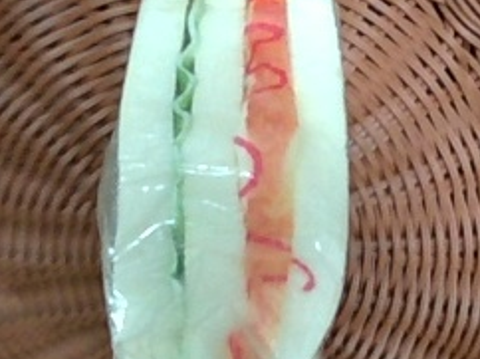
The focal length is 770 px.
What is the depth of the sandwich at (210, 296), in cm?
14.5
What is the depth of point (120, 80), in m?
0.255
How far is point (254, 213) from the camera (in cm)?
14.8
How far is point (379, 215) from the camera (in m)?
0.259
